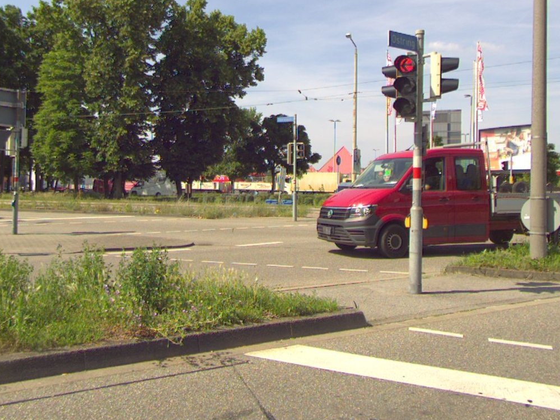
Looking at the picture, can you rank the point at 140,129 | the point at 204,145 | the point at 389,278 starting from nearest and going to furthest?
1. the point at 389,278
2. the point at 140,129
3. the point at 204,145

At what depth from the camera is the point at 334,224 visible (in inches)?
515

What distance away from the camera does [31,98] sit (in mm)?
58751

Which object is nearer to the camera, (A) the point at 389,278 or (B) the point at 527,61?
(A) the point at 389,278

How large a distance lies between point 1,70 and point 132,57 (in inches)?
815

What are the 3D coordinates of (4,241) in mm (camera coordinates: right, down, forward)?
(-6912, 776, 13063)

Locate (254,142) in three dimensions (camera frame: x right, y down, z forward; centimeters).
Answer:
(-275, -685, 5808)

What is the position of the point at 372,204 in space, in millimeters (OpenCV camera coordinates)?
(1919, -125, 12293)

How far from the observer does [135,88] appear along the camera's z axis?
144 feet

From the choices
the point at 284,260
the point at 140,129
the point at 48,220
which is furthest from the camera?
the point at 140,129

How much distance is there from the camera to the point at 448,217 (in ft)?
41.5

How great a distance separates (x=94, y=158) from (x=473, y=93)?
3153cm

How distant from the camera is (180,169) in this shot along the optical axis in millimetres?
50486

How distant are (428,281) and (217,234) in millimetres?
8562

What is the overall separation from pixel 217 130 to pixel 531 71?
4775cm

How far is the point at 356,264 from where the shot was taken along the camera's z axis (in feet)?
34.0

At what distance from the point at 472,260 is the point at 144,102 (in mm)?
44234

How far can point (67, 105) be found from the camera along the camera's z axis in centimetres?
4738

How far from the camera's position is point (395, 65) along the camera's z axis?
24.9ft

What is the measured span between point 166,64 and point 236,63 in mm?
7013

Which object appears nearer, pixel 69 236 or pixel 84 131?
pixel 69 236

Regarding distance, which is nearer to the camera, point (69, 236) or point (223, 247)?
point (223, 247)

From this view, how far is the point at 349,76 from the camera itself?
124ft
